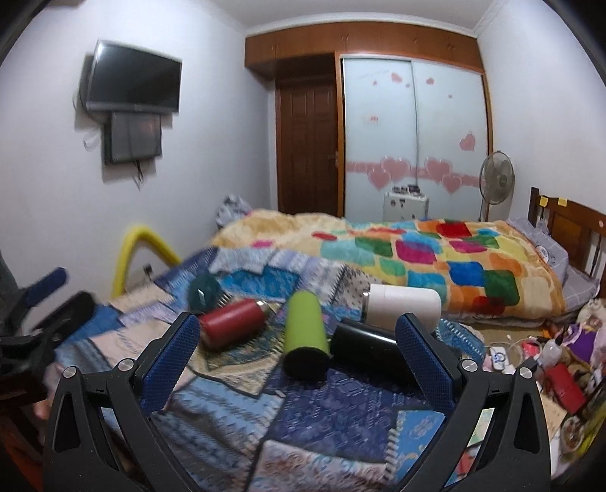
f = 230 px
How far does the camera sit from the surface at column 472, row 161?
about 1.63 m

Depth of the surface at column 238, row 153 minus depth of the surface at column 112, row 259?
about 1.18 m

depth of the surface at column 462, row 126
about 1.54 m

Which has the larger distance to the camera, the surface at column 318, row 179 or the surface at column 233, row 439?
the surface at column 318, row 179

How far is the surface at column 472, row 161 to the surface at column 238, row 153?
about 2.33 m

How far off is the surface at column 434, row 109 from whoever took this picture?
about 1.59 m

